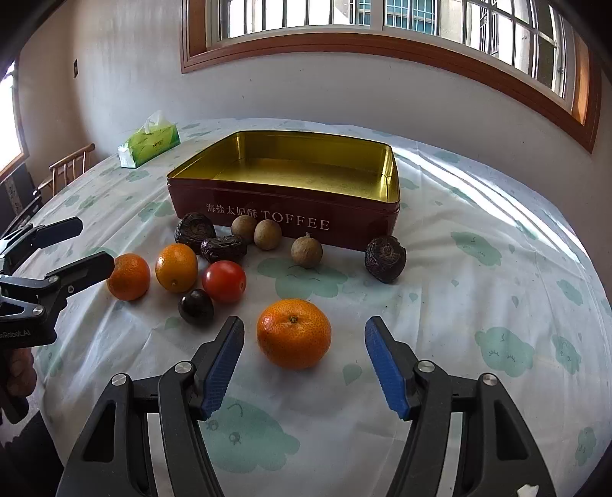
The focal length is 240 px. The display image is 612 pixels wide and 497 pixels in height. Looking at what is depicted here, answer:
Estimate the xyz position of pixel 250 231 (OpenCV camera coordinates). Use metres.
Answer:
(-0.047, -0.025, 0.199)

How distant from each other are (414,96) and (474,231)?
487mm

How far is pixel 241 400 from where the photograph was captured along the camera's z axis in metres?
0.12

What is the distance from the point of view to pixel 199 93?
0.72m

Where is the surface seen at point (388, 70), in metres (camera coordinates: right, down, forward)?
(0.229, -0.518, 0.456)

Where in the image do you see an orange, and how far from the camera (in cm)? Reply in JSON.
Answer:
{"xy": [128, 276], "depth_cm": 14.5}

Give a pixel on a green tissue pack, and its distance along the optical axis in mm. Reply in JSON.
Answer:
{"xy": [149, 147], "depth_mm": 384}

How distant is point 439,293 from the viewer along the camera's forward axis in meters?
0.17

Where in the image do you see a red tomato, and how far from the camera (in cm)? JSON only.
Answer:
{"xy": [224, 281], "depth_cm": 15.0}

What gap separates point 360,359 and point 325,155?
0.29 m

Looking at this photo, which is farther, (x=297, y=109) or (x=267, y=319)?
(x=297, y=109)

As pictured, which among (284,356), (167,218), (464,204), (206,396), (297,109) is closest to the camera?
(206,396)

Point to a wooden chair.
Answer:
(71, 166)

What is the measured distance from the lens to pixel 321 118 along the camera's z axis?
0.64m

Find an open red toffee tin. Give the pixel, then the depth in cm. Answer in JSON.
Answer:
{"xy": [291, 222], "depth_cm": 20.3}

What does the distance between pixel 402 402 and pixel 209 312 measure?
0.407ft

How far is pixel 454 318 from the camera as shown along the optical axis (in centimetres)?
15.1

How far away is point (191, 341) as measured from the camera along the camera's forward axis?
0.455 feet

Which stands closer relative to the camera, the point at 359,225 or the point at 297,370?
the point at 297,370

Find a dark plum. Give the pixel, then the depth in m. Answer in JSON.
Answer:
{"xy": [196, 307], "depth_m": 0.137}

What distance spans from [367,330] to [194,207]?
0.20 metres

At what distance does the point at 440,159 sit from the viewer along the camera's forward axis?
0.40 m

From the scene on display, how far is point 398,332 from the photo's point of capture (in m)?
0.15
